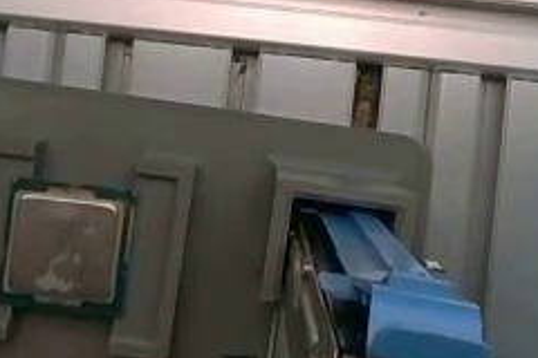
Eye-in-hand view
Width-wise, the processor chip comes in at 3.4 cm.
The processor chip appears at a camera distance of 25.7 cm.
